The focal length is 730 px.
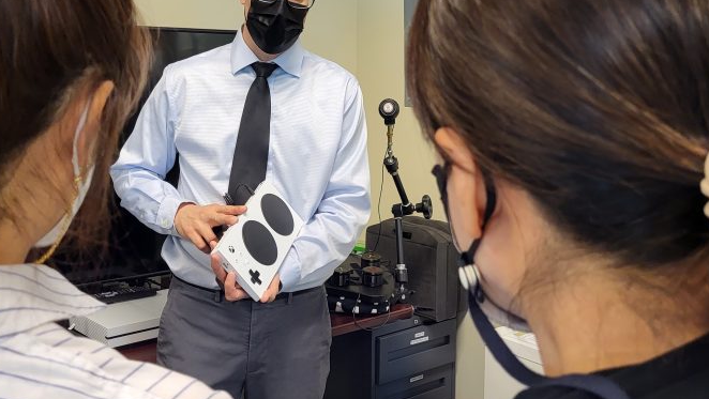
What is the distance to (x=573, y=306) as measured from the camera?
63 centimetres

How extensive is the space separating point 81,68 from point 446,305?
2261 millimetres

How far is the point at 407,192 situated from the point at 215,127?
4.35ft

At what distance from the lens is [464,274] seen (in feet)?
2.65

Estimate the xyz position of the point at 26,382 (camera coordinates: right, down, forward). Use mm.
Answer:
(-277, 154, 626)

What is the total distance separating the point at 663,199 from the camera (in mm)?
566

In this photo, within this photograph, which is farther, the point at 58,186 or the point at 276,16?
the point at 276,16

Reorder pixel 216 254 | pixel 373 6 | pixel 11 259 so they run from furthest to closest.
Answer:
pixel 373 6, pixel 216 254, pixel 11 259

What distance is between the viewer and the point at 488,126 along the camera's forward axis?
61cm

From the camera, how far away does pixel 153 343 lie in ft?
7.43

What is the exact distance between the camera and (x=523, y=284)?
680 millimetres

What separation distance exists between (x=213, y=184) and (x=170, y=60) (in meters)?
0.63

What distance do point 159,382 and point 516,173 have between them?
1.25 feet

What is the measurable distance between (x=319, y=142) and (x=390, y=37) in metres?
1.21

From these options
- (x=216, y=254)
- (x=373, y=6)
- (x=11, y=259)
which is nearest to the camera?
(x=11, y=259)

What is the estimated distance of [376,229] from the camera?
2910 mm

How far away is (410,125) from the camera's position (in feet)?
10.2

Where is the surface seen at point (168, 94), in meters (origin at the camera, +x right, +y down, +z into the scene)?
(-0.53, -0.30, 2.08)

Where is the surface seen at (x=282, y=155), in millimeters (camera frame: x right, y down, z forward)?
(-207, -127, 2090)

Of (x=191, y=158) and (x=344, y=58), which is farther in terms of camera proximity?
(x=344, y=58)

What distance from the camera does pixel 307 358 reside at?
206 centimetres

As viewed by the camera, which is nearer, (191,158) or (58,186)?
(58,186)

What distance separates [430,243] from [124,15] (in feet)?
6.80
